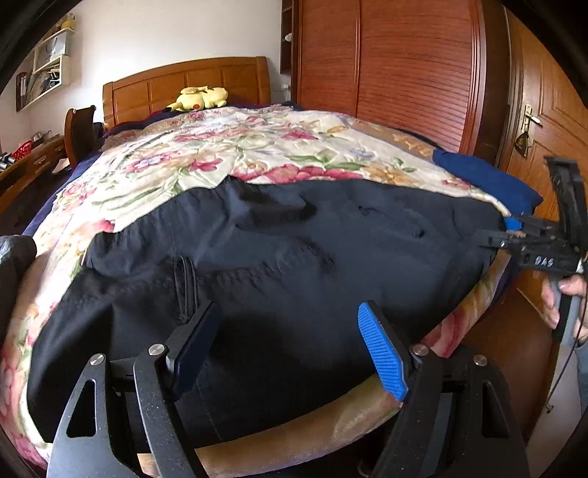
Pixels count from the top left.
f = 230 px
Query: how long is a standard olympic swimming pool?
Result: An Olympic pool is 50 metres long.
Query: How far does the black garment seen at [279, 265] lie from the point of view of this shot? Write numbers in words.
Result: one hundred seventy-nine millimetres
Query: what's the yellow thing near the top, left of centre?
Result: looks like a plush toy
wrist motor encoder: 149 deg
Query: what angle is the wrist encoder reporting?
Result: The wrist encoder reads 149 deg.
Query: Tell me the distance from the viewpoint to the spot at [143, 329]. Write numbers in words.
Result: one hundred twenty-six millimetres
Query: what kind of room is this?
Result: It's a bedroom.
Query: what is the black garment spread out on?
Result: a floral bedspread
